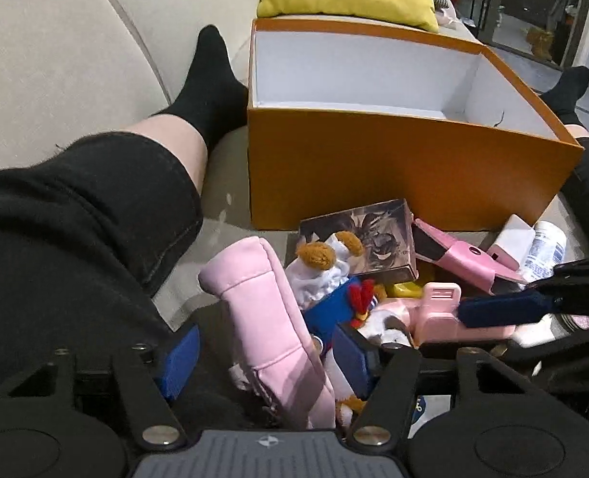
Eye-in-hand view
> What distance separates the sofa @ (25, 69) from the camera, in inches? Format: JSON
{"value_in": 8.5}
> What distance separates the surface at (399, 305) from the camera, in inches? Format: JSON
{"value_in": 8.3}
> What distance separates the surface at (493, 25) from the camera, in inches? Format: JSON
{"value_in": 77.4}
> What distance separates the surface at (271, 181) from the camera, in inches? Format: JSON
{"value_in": 10.1}
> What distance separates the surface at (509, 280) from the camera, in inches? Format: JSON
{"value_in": 9.1}
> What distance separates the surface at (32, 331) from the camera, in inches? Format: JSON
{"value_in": 4.3}
